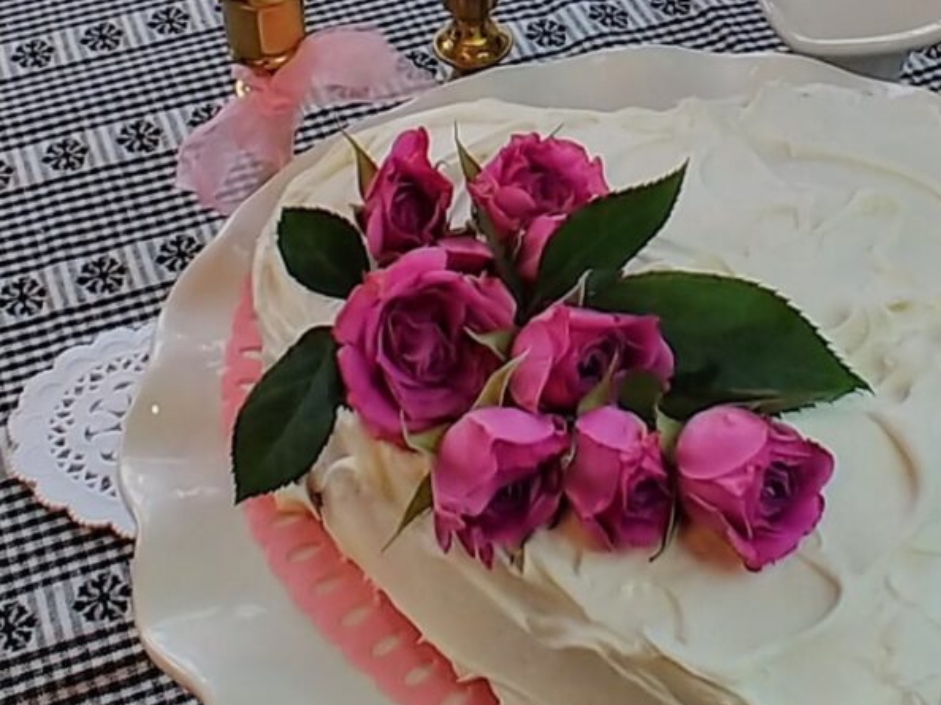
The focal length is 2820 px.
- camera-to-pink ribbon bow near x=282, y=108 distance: 0.924 m.
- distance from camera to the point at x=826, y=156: 0.883 m.
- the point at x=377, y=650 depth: 0.778 m.
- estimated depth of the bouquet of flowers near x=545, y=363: 0.737 m.
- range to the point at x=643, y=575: 0.749 m.
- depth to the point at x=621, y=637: 0.738 m.
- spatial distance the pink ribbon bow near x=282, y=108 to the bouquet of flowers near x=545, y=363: 0.215 m.
